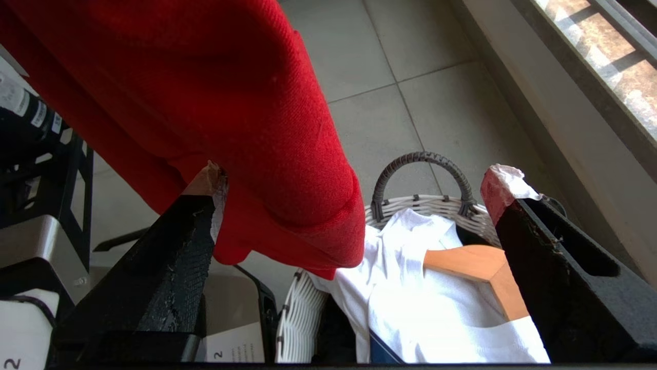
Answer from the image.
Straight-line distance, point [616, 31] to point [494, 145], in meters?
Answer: 0.32 meters
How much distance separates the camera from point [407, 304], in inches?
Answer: 15 inches
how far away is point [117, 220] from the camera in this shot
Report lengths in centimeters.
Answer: 101 centimeters
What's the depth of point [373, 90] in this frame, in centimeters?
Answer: 102 centimeters
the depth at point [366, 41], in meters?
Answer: 1.13 meters
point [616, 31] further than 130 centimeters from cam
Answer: no
